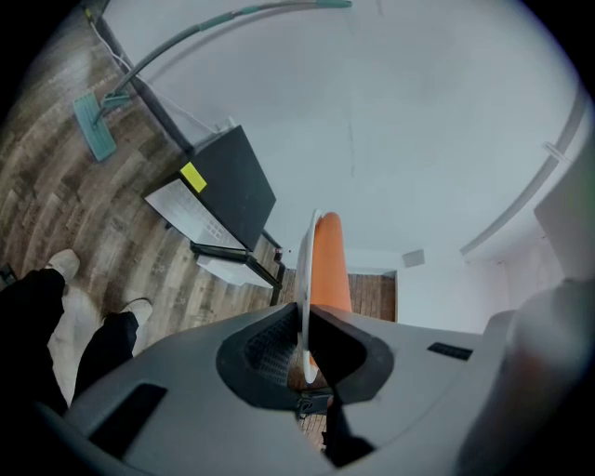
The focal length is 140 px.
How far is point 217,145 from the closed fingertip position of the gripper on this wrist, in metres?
0.52

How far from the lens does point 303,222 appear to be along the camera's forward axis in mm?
1091

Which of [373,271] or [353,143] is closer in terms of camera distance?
[353,143]

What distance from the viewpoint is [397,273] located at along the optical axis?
1.23m

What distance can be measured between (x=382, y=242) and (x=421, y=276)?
2.006 feet

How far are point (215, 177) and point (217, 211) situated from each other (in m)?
0.11

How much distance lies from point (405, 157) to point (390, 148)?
0.284 feet

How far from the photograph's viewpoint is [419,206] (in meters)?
0.68

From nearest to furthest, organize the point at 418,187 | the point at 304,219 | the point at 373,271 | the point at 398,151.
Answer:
1. the point at 398,151
2. the point at 418,187
3. the point at 304,219
4. the point at 373,271

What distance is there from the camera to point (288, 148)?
22.27 inches

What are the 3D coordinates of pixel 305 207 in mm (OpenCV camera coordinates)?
(47, -195, 925)

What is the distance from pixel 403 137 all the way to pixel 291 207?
73.9 centimetres

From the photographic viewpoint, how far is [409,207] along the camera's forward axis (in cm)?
70.9

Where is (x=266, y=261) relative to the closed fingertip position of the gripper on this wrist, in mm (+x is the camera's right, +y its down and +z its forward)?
(-378, 235, 1476)

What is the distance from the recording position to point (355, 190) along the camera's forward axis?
0.70 metres

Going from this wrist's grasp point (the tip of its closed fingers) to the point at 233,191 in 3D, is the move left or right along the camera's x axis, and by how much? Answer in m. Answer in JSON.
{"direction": "left", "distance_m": 0.244}

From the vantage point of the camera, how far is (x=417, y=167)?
19.16 inches

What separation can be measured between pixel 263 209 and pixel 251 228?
129mm

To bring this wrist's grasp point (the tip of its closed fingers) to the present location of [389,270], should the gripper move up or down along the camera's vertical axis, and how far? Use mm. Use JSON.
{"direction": "down", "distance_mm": 293}

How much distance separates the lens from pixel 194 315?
72.9cm

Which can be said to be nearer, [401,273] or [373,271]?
[401,273]

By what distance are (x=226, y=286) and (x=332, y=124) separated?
1.23 meters

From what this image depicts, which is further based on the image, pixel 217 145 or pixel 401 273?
pixel 401 273

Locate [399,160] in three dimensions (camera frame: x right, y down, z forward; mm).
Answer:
(442, -336, 491)

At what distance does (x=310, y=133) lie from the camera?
48.8cm

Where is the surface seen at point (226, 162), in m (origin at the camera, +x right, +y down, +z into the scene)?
(-0.251, -0.261, 0.425)

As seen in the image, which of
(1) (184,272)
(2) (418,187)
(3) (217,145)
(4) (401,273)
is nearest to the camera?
(3) (217,145)
